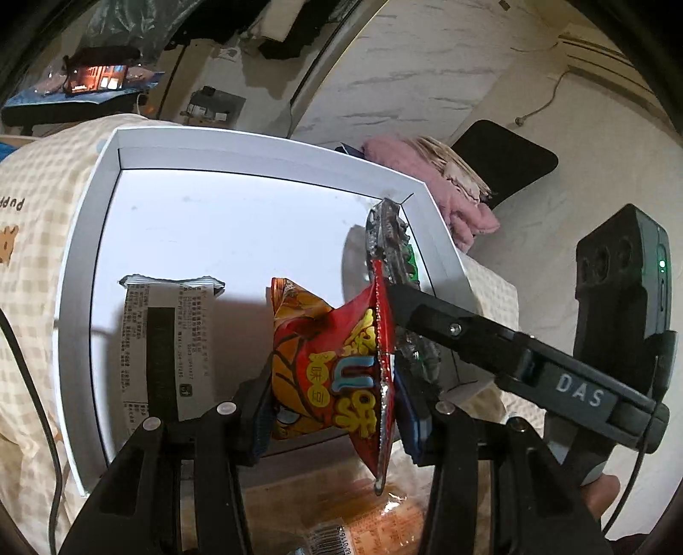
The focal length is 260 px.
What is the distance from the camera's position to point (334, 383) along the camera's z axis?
8.8cm

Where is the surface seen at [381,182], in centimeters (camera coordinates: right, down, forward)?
(4.2, -9.8, 21.8)

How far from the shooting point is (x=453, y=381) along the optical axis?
0.192 meters

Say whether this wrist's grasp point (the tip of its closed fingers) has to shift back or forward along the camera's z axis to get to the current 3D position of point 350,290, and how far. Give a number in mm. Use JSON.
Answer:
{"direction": "forward", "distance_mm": 46}

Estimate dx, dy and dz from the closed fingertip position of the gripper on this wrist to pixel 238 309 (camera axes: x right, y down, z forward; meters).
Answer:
(-0.051, -0.026, 0.004)

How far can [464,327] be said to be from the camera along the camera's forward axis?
9.1 centimetres

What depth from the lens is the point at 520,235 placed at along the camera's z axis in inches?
27.35

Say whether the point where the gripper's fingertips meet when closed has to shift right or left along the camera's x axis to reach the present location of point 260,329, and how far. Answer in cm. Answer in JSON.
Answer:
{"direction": "left", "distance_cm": 4.0}

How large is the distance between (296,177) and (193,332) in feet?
0.462

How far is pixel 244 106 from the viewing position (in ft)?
3.919

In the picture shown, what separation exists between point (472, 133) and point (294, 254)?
43.33 inches

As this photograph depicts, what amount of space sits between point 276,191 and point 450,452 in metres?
0.186

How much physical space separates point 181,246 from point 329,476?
0.503ft

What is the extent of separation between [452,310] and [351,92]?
113.7 centimetres

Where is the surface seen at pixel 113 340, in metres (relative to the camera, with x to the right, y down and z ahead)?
(-0.107, 0.023, 0.092)

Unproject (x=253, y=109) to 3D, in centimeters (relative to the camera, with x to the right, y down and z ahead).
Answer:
(-48.1, -107.6, 122.2)

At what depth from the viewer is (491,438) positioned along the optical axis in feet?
0.207

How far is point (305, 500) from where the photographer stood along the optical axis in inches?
4.20

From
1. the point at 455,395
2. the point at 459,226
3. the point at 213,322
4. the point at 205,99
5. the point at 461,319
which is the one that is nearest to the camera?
the point at 461,319

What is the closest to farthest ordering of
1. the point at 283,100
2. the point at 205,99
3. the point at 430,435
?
the point at 430,435, the point at 205,99, the point at 283,100

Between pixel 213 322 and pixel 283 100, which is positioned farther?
pixel 283 100

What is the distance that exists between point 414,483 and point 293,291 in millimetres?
141

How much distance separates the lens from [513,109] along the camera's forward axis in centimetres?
71.6

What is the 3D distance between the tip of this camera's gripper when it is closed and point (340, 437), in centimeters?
4.7

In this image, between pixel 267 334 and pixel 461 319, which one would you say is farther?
pixel 267 334

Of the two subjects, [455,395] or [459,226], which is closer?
[455,395]

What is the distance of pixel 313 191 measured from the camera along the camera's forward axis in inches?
7.81
